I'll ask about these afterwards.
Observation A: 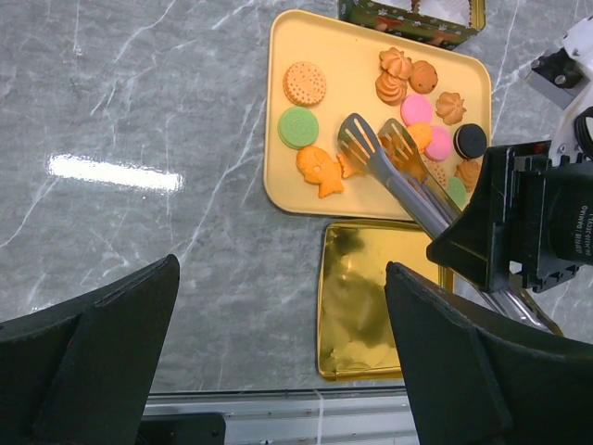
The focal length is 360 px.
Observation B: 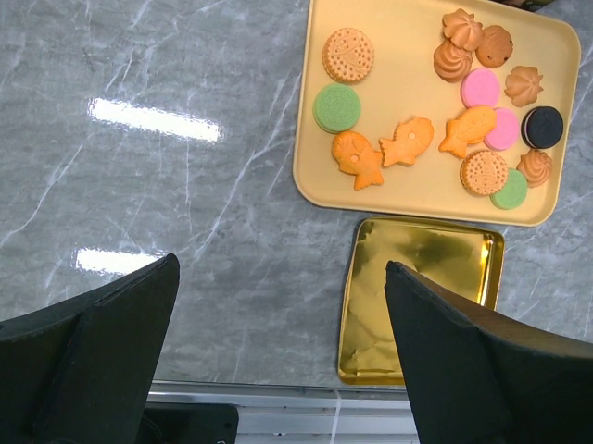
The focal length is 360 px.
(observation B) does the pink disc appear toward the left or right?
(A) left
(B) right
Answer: (B) right
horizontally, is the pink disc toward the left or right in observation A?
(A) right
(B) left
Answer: (A) right
